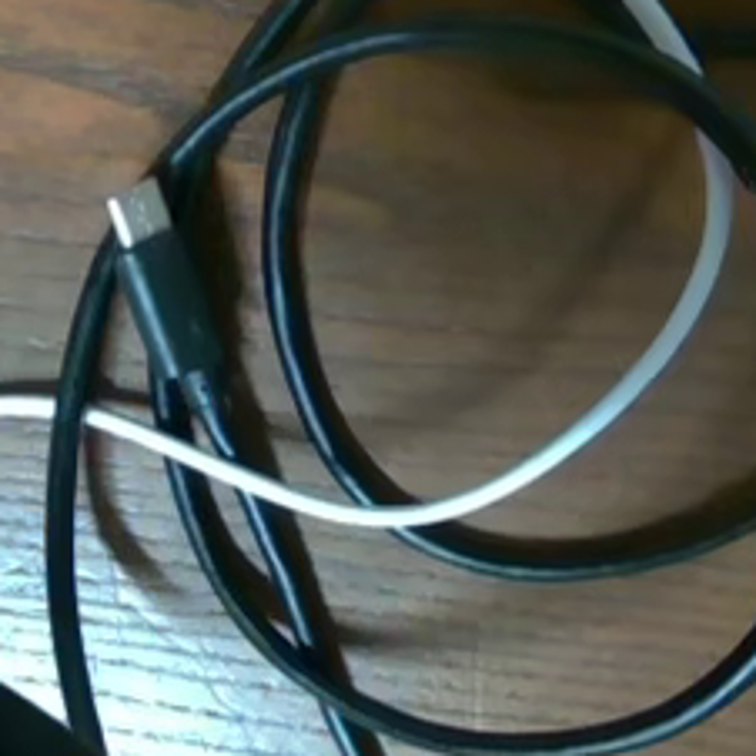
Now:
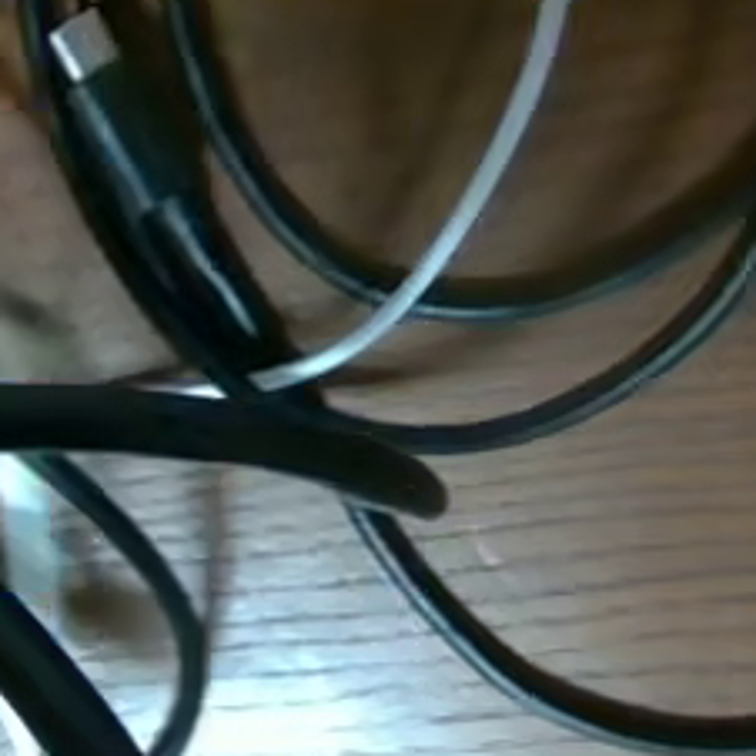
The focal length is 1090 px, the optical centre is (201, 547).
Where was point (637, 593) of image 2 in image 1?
out of view
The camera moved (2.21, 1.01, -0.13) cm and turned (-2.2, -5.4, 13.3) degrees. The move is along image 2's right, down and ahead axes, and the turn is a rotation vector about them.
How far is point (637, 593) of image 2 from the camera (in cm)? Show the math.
Same point in image 1: out of view, so can't triangulate
Estimated depth ~ 17.5 cm
